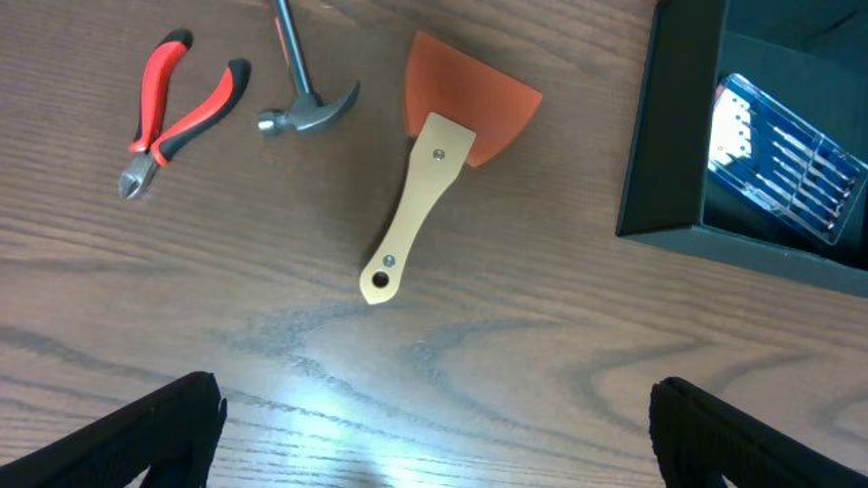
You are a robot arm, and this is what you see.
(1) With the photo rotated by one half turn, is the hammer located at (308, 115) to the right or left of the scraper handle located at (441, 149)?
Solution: Right
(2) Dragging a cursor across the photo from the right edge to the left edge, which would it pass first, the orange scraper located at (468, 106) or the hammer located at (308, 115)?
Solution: The orange scraper
